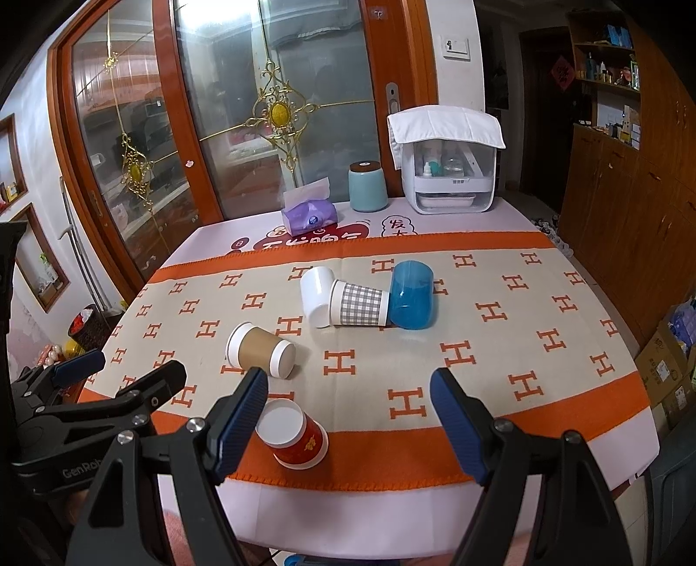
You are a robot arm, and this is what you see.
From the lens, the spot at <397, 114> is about 0.53 meters away.
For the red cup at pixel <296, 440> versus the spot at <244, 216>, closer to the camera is the red cup at pixel <296, 440>.
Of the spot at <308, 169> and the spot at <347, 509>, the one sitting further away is the spot at <308, 169>.
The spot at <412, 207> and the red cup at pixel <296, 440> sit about 0.70 meters from each other.
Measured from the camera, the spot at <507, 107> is 2.13 meters away.
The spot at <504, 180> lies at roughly 2.81 meters from the camera.
